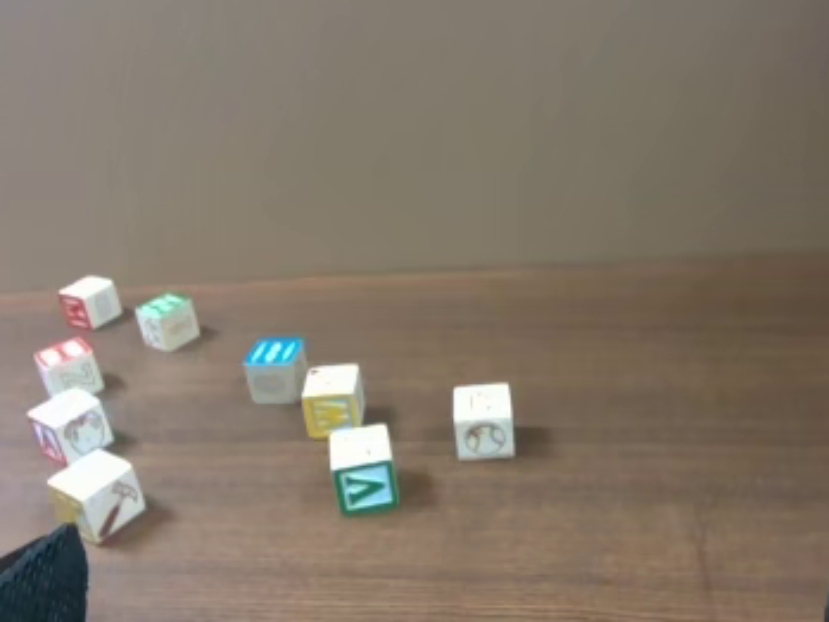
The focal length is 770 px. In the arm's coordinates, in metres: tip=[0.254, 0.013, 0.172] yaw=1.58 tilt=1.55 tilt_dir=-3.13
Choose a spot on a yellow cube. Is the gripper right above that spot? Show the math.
Yellow cube: pixel (331, 390)
Going straight down, the gripper lands: below the image
Gap right in the image: about -0.086 m
Gap up in the image: about 0.293 m
Image right, in the arm's axes = (cos(yaw), sin(yaw)) = (cos(1.58), sin(1.58)) = (-0.009, 1.000)
Image up, in the arm's axes = (-sin(yaw), cos(yaw)) = (-1.000, -0.009)
Move = gap right * image right + gap up * image up = -0.086 * (-0.009, 1.000) + 0.293 * (-1.000, -0.009) = (-0.292, -0.089) m
Goal = tip + move = (0.254, 0.013) + (-0.292, -0.089) = (-0.038, -0.076) m
Distance to move = sqrt((-0.292)^2 + (-0.089)^2) = 0.305 m
Lined up (within 0.02 m)? 0.305 >= 0.02, so no
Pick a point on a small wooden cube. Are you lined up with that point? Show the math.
Small wooden cube: pixel (93, 487)
Going straight down, the gripper lands: below the image
Gap right in the image: about -0.190 m
Gap up in the image: about 0.220 m
Image right, in the arm's axes = (cos(yaw), sin(yaw)) = (cos(1.58), sin(1.58)) = (-0.009, 1.000)
Image up, in the arm's axes = (-sin(yaw), cos(yaw)) = (-1.000, -0.009)
Move = gap right * image right + gap up * image up = -0.190 * (-0.009, 1.000) + 0.220 * (-1.000, -0.009) = (-0.218, -0.192) m
Goal = tip + move = (0.254, 0.013) + (-0.218, -0.192) = (0.036, -0.179) m
Distance to move = sqrt((-0.218)^2 + (-0.192)^2) = 0.290 m
Lined up (within 0.02 m)? 0.290 >= 0.02, so no
